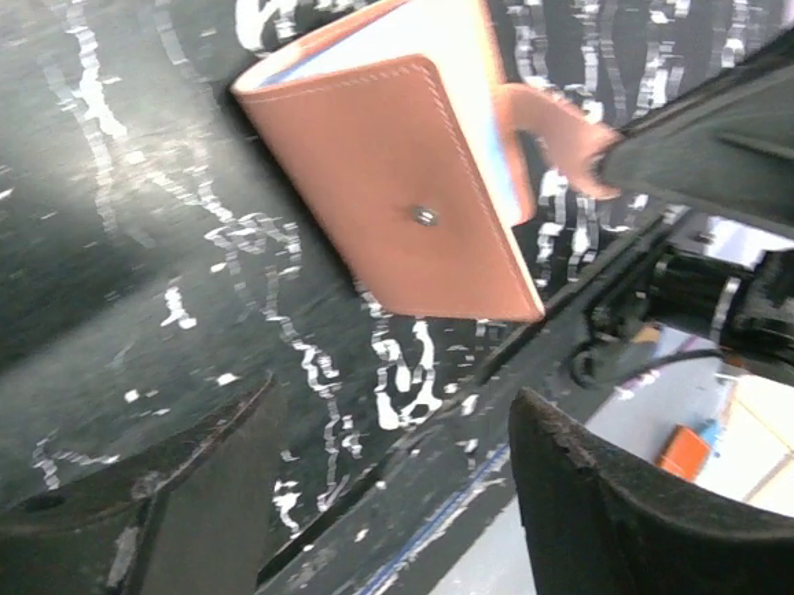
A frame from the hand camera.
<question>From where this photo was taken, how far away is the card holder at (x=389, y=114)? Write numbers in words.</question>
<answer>Sixteen centimetres.</answer>
